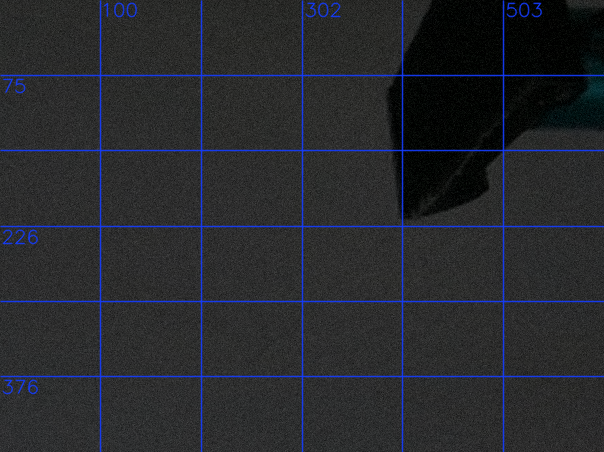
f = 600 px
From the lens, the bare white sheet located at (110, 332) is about 0.240 m away.
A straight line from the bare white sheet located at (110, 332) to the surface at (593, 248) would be 0.193 m long.
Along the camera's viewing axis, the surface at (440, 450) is 0.391 m out.
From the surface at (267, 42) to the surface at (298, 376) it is 0.183 m.
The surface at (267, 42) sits 0.153 m from the camera.
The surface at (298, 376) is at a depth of 0.291 m.
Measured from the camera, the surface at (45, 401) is 0.275 m away.
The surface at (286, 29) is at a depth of 0.151 m.
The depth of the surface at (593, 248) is 0.247 m.
